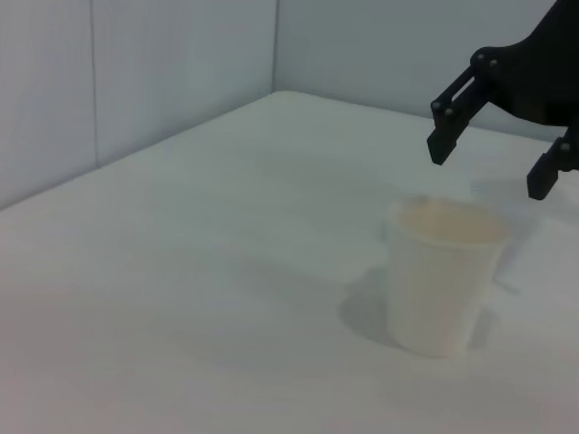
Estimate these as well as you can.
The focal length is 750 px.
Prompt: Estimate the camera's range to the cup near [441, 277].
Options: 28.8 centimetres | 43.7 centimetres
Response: 43.7 centimetres

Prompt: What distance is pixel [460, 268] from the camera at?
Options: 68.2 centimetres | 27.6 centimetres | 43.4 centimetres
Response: 43.4 centimetres

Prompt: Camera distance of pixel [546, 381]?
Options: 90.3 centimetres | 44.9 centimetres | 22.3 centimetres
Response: 44.9 centimetres

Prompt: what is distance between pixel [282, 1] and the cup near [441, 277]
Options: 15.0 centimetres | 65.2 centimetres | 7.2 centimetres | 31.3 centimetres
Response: 65.2 centimetres

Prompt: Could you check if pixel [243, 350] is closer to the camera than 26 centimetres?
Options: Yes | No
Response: No

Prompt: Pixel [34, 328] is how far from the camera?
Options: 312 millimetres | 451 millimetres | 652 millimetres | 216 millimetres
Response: 451 millimetres

